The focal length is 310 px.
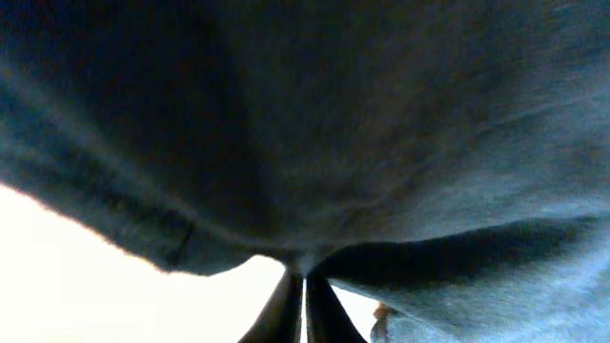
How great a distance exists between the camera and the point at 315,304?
0.07 metres

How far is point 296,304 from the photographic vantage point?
2.92 inches

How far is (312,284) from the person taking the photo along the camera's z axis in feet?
0.26
